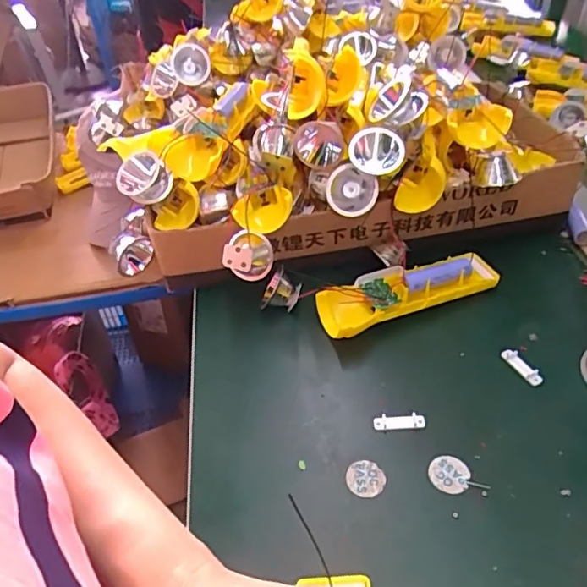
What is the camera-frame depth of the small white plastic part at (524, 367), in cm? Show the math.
Edges: (504, 350), (541, 384)
True size parallel to the image plane: about 4.0 cm
Apparent size = sqrt((541 - 504)^2 + (384 - 350)^2) = 50 px
Focal length: about 540 px
Depth = focal length * true size / apparent size = 540 * 4.0 / 50 = 43.2 cm
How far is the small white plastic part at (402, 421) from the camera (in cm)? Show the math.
Edges: (372, 423), (425, 420)
True size parallel to the image plane: about 3.9 cm
Apparent size = sqrt((425 - 372)^2 + (423 - 420)^2) = 53 px
Depth = focal length * true size / apparent size = 540 * 3.9 / 53 = 39.7 cm
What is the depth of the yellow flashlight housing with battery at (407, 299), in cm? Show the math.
Edges: (320, 323), (491, 266)
True size parallel to the image plane: about 16.1 cm
Apparent size = sqrt((491 - 320)^2 + (323 - 266)^2) = 180 px
Depth = focal length * true size / apparent size = 540 * 16.1 / 180 = 48.3 cm
